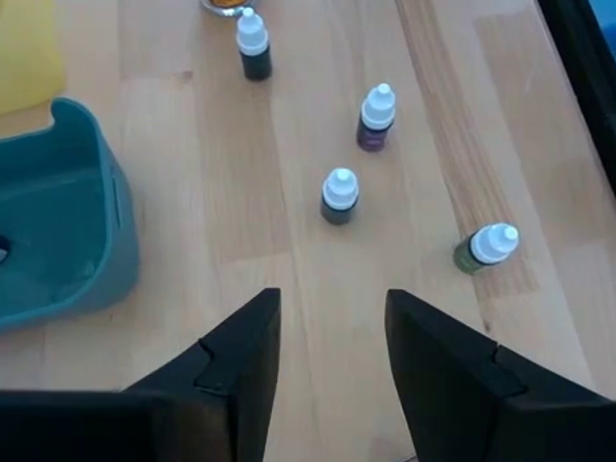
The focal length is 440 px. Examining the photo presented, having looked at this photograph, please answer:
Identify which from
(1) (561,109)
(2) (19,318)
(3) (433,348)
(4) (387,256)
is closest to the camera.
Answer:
(3) (433,348)

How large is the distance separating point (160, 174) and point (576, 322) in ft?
0.809

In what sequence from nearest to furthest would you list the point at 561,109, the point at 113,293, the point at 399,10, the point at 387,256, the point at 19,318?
the point at 19,318, the point at 113,293, the point at 387,256, the point at 561,109, the point at 399,10

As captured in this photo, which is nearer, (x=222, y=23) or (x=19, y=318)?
(x=19, y=318)

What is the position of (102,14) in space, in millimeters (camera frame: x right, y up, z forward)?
(-142, 150, 292)

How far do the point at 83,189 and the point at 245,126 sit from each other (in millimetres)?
104

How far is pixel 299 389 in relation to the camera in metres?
0.222

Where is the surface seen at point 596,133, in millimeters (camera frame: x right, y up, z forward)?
(176, 60, 269)

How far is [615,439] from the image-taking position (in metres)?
0.040

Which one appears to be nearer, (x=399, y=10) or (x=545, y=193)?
(x=545, y=193)

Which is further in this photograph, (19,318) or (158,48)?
(158,48)

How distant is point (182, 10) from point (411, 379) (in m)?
0.294

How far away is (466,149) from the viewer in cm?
26.3

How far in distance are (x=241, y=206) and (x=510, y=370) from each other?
0.659 ft

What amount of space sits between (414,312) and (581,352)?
189 millimetres

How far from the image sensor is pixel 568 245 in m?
0.246

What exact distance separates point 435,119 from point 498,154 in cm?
4.2

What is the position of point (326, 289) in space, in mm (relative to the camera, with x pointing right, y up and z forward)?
(10, -32, 238)

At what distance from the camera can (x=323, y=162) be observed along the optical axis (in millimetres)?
260

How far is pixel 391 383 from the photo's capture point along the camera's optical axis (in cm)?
22.4

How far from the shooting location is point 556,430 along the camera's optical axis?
0.048 meters

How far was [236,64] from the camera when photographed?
0.280m

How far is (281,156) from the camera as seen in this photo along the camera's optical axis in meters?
0.261
